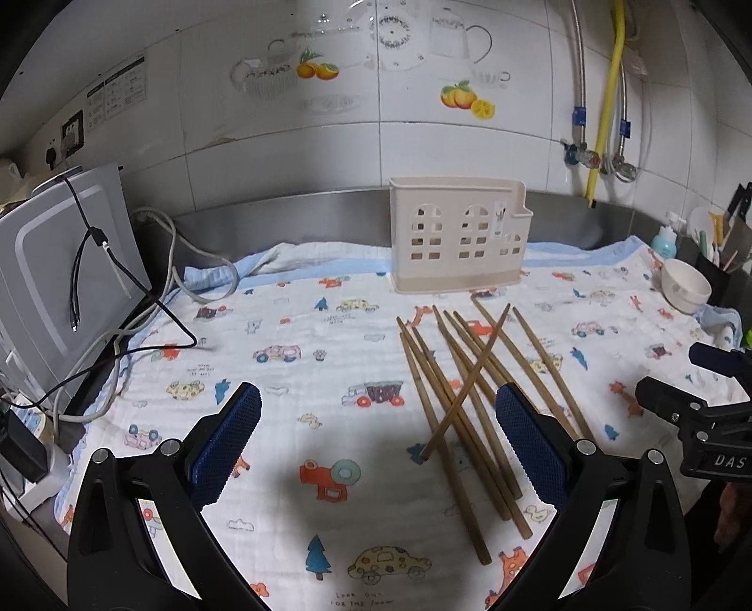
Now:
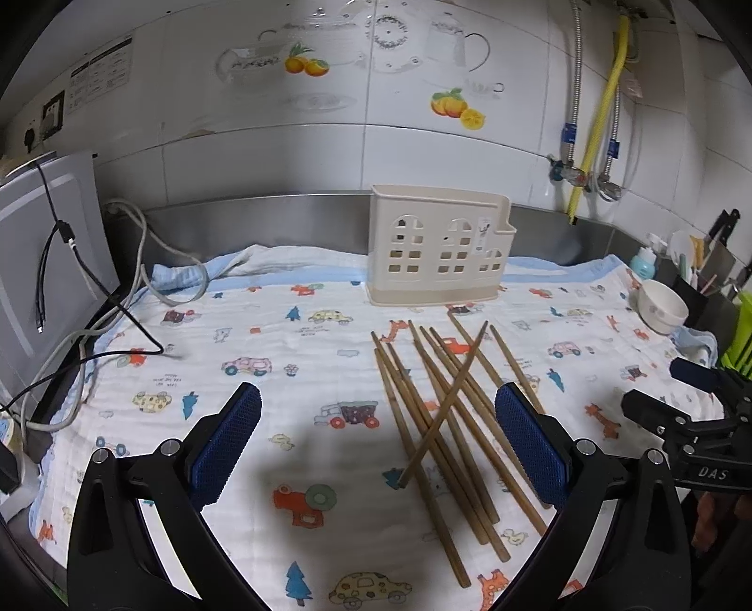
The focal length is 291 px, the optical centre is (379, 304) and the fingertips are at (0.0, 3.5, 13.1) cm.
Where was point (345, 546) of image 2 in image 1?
[367, 520]
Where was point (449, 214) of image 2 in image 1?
[465, 201]
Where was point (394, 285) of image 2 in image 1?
[417, 273]
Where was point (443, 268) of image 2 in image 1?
[464, 254]
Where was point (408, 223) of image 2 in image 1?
[426, 211]
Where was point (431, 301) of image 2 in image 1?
[454, 287]
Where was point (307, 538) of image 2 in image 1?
[330, 512]
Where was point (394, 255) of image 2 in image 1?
[415, 243]
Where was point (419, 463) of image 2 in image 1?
[441, 438]
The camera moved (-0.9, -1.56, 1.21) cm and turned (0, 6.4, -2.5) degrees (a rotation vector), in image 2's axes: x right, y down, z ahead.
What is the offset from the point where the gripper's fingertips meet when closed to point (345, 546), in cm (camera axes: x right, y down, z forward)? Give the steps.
Match in image 1: (367, 520)
Lens distortion: too large to triangulate
Depth ~ 13.7 cm
Right of the camera ~ -2.2 cm
Down from the camera ~ 15.6 cm
Offset = (right, down, depth) - fingertips = (-2.2, 15.6, 13.7) - (0.0, 3.5, 13.1) = (-2.2, 12.1, 0.6) cm
Between the fingers? no
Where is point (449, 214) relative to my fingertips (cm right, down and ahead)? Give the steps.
Match in image 1: (465, 201)
Lens distortion: too large to triangulate
Depth ~ 30.9 cm
Right of the camera ~ 7.9 cm
Down from the camera ~ -10.1 cm
Offset = (right, down, depth) - fingertips = (7.9, -10.1, 30.9) - (0.0, 3.5, 13.1) = (7.9, -13.6, 17.8) cm
Between the fingers? no
